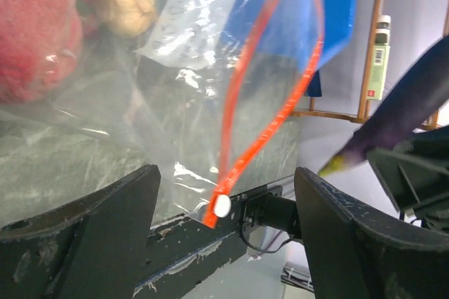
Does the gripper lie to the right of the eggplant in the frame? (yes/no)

No.

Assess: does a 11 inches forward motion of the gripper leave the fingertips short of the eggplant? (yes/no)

No.

